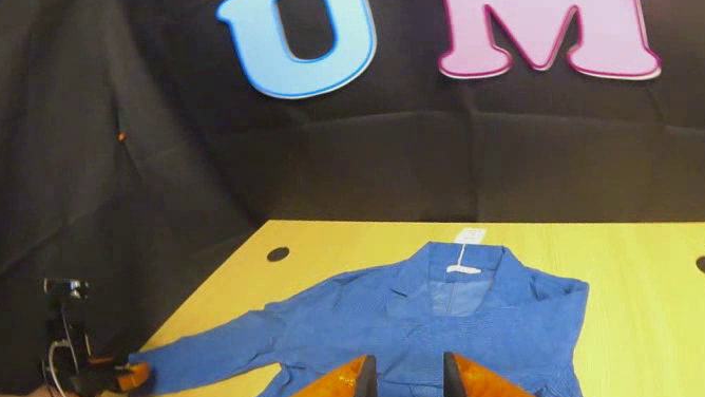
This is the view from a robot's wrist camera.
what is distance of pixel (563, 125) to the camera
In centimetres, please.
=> It's about 47.6 centimetres away.
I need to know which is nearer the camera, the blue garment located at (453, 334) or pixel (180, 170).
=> Should be the blue garment located at (453, 334).
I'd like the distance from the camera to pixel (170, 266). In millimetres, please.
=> Pixel (170, 266) sits about 880 millimetres away.
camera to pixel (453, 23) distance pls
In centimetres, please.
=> About 46.5 centimetres.
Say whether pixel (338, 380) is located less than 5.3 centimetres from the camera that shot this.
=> No
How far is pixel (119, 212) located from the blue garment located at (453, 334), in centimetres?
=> Roughly 90.5 centimetres.
